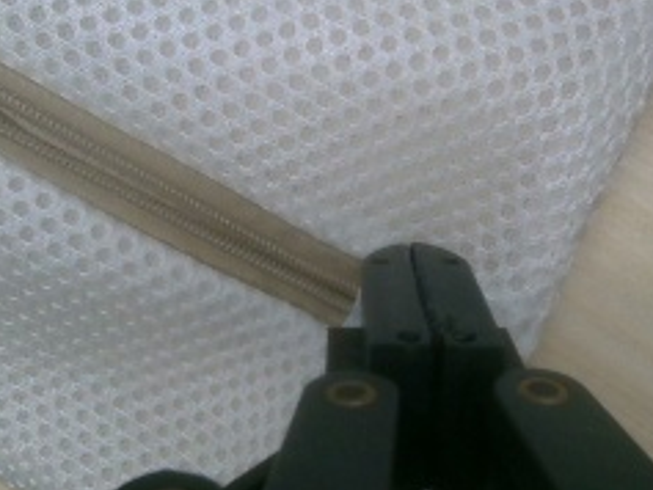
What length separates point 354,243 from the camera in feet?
0.327

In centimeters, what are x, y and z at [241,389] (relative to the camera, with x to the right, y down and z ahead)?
(-1.4, 2.5, 10.2)

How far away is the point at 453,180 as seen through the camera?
98mm

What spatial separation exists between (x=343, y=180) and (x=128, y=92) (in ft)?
0.129

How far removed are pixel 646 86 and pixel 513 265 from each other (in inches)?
1.67

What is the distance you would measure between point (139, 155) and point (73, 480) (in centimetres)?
5.9

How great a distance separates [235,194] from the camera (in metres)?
0.101

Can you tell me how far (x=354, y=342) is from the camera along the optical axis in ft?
0.255

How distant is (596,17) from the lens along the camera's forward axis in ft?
0.341

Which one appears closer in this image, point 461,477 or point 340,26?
point 461,477

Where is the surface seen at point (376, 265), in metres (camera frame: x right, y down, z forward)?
(0.007, 0.003, 0.089)

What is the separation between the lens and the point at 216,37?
0.366ft

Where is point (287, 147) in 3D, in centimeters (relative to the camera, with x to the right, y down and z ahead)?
(-0.7, -1.8, 11.1)

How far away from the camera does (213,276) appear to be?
4.01 inches

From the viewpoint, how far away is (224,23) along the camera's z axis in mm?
112

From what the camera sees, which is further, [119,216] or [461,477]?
[119,216]

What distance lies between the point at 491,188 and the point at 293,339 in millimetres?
43

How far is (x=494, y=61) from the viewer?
0.105 m

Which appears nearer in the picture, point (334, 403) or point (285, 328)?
point (334, 403)

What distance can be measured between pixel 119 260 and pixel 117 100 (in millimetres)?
27

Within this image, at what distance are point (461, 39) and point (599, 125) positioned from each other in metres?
0.028
